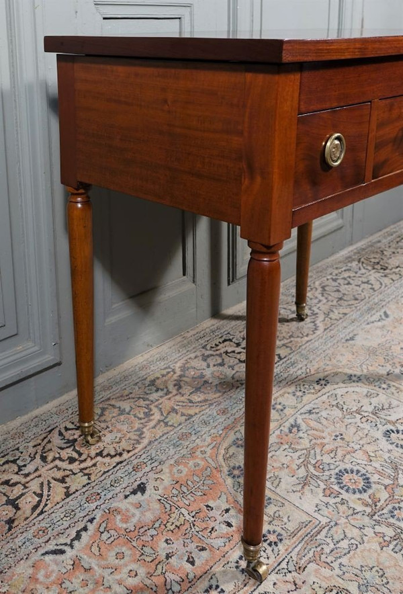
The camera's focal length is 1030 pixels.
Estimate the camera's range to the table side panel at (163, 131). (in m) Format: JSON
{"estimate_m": 1.5}
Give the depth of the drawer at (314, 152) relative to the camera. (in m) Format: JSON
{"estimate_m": 1.5}
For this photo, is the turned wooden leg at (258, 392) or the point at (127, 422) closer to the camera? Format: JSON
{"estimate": "turned wooden leg at (258, 392)"}
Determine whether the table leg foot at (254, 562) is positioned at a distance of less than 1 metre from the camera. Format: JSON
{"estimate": false}
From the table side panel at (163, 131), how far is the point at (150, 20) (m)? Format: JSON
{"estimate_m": 0.6}
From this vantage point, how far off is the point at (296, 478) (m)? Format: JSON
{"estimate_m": 1.8}
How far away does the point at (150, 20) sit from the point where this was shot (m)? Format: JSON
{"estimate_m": 2.0}
